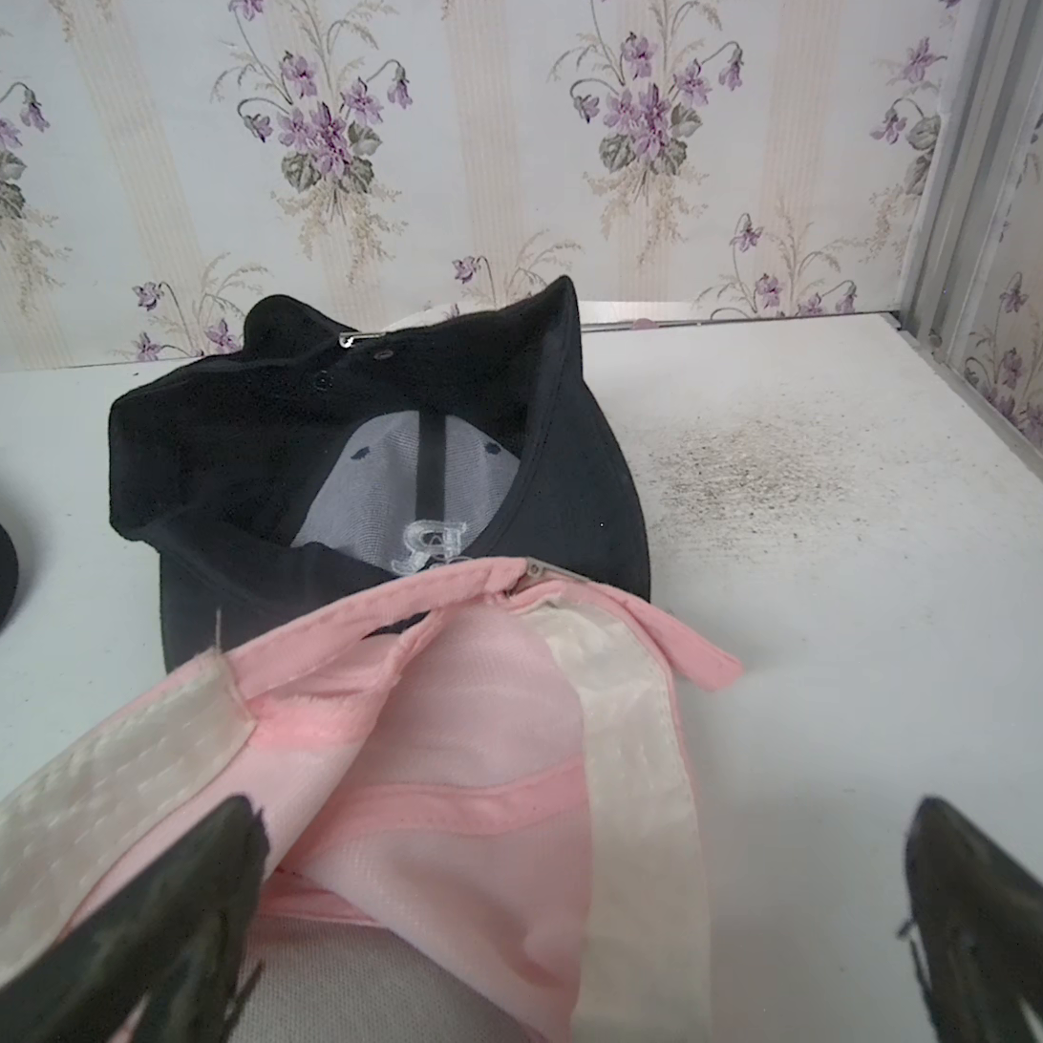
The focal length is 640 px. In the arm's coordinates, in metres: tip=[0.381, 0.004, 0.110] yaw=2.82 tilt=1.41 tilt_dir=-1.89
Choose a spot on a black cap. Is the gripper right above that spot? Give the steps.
Black cap: at (331, 459)
Spot straight below the gripper: (588, 1015)
Gap right in the image ~ -0.123 m
Gap up in the image ~ 0.210 m
Image right, in the arm's axes = (cos(yaw), sin(yaw)) = (cos(2.82), sin(2.82)) = (-0.949, 0.316)
Image up, in the arm's axes = (-sin(yaw), cos(yaw)) = (-0.316, -0.949)
Move = gap right * image right + gap up * image up = -0.123 * (-0.949, 0.316) + 0.210 * (-0.316, -0.949) = (0.050, -0.238) m
Target = tip + move = (0.381, 0.004) + (0.050, -0.238) = (0.431, -0.234) m
Length of the move = sqrt(0.050**2 + (-0.238)**2) = 0.243 m
Lined up (within 0.02 m)? 0.243 >= 0.02, so no
